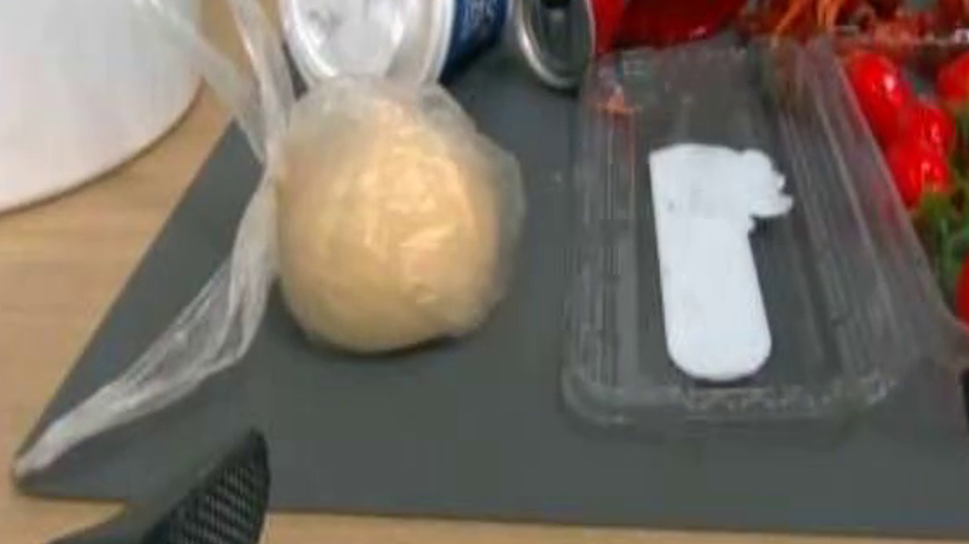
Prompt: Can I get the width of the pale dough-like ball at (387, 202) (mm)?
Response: roughly 73mm

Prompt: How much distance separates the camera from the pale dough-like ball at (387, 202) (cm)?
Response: roughly 27.0cm

